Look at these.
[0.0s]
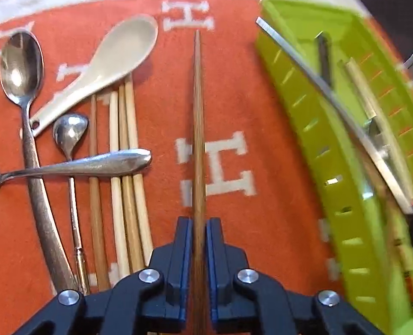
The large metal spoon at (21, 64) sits 6 inches from the camera.
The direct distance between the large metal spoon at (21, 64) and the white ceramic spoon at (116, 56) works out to 3 inches.
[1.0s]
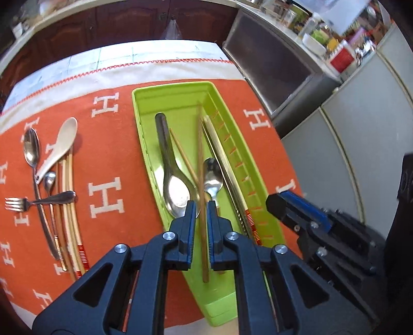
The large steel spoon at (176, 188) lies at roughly 7 inches from the camera.
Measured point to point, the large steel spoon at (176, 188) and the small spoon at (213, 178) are 2 inches apart.
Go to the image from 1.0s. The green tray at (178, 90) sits 8 inches from the camera.
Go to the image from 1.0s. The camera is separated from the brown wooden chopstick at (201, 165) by 8 inches.
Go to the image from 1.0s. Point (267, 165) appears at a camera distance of 10 inches.
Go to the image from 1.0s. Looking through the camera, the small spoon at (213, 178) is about 8 inches away.
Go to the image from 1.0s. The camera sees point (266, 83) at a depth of 24 inches.
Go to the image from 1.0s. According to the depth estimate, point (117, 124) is 8 inches from the camera.
